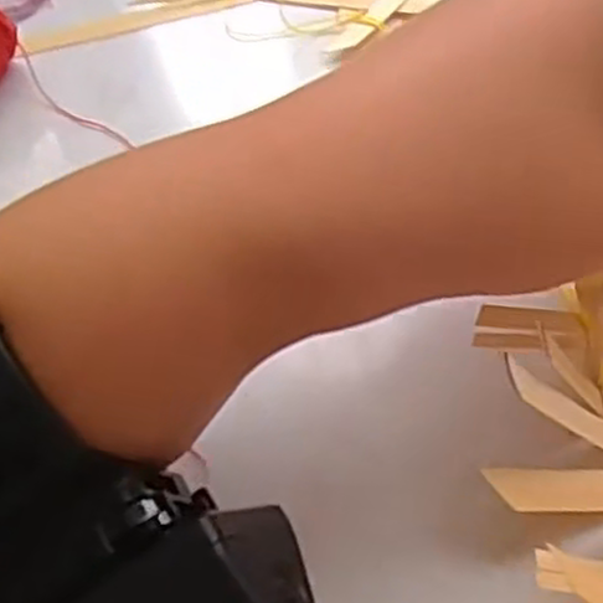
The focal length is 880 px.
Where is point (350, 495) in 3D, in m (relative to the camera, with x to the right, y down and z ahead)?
(0.013, 0.048, 0.224)

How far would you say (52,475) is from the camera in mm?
167

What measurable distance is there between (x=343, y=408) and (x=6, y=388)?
9.5 centimetres

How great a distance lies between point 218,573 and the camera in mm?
165

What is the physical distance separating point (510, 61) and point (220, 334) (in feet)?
0.24

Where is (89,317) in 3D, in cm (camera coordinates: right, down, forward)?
(-3.5, 0.2, 15.8)

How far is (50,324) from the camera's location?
158 millimetres

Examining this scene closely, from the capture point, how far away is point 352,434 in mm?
227

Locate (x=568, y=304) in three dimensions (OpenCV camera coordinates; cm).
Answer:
(7.2, 0.1, 23.2)

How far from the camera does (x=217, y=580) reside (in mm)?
166

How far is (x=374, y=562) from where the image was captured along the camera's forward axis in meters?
0.22

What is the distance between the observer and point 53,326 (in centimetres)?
15.8

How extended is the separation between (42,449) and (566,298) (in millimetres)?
137

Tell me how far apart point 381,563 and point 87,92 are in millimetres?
196

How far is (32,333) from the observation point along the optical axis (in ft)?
0.52

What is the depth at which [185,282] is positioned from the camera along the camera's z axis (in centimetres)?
15.9
